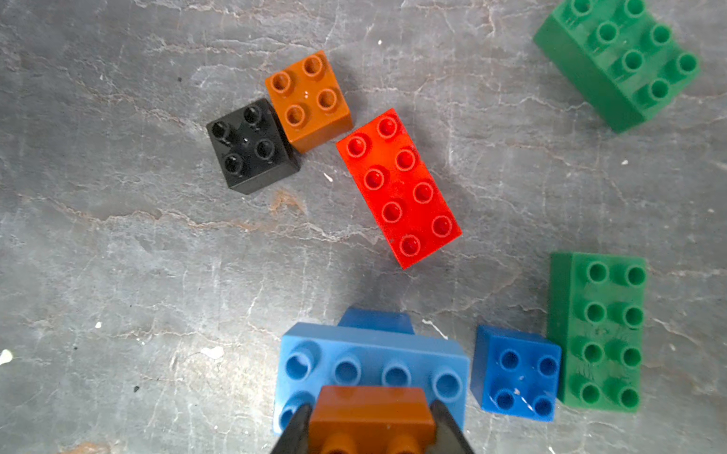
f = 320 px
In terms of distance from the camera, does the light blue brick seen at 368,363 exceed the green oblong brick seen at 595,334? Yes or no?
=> no
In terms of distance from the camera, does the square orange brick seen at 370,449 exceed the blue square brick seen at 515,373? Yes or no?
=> no
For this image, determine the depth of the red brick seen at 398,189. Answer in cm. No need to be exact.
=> about 15 centimeters
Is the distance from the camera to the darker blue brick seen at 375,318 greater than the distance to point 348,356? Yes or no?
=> yes
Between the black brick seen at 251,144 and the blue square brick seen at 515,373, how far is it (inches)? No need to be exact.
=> about 6 inches
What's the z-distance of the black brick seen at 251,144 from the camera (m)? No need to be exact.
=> about 0.15 meters
